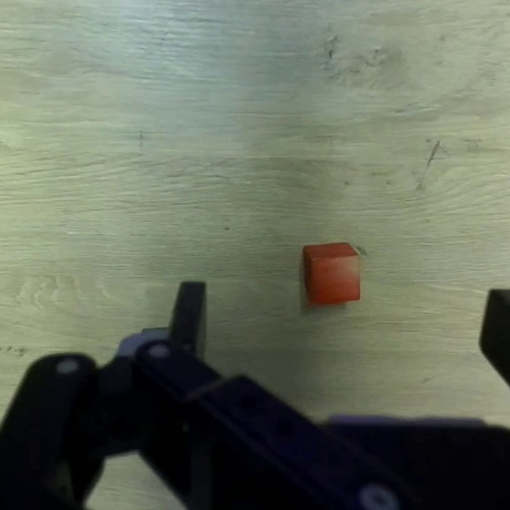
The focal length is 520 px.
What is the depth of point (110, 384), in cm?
11.6
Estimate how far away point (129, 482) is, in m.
0.513
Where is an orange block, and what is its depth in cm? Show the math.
Pixel: (329, 259)
Edge pixels: (330, 244), (333, 304)
Span in pixels = sqrt((333 - 330)^2 + (304 - 244)^2) = 60 px
Physical span: about 5.1 cm
Distance = focal length * physical span / span in pixels = 520 * 5.1 / 60 = 44.2 cm
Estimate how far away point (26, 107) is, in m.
0.406
